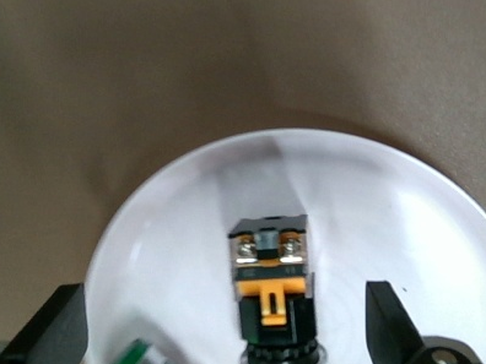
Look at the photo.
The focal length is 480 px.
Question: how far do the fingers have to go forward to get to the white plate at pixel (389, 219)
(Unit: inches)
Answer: About 1.1 in.

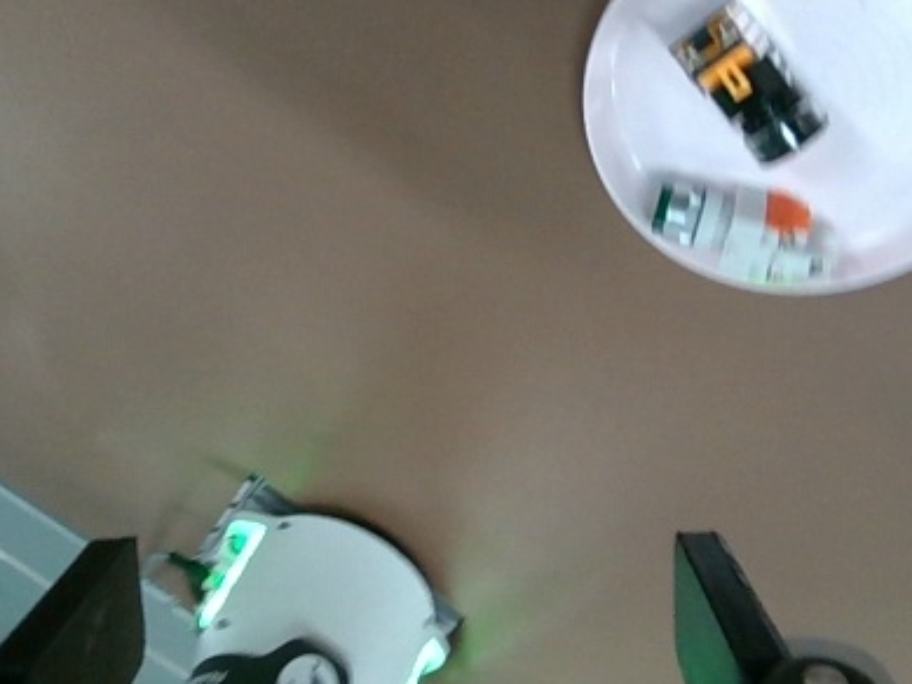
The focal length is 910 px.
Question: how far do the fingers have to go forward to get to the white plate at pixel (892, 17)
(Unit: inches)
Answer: About 8.7 in.

